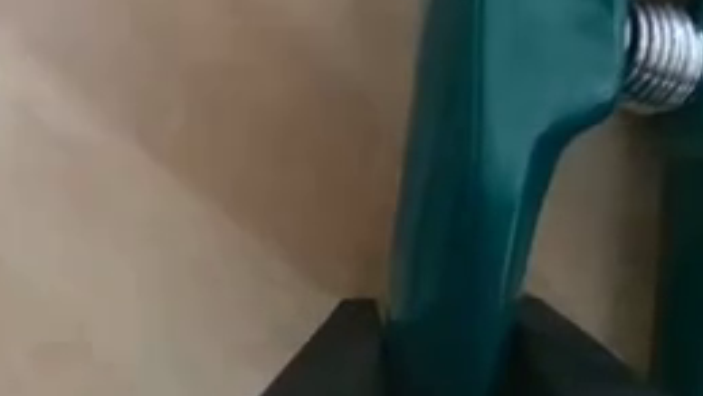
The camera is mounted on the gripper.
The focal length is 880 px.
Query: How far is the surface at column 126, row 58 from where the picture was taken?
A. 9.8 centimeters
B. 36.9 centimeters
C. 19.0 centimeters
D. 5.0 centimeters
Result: A.
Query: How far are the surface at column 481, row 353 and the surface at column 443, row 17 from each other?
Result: 3.2 centimeters.
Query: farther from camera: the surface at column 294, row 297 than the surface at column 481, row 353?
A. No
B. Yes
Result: B.
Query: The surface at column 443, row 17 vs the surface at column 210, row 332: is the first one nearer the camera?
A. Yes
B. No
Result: A.
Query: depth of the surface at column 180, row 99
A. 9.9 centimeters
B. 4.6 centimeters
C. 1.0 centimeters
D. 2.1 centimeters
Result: A.
